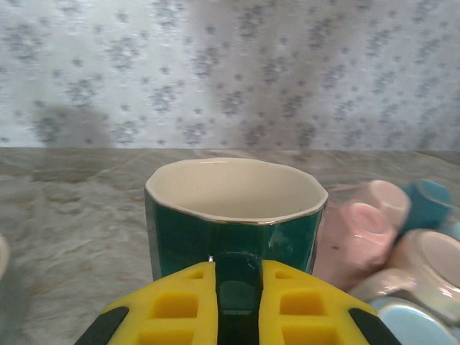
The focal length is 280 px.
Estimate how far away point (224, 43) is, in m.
0.414
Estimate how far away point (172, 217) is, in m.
0.106
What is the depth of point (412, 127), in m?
0.647
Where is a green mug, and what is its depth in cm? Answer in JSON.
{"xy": [211, 208], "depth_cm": 15.6}
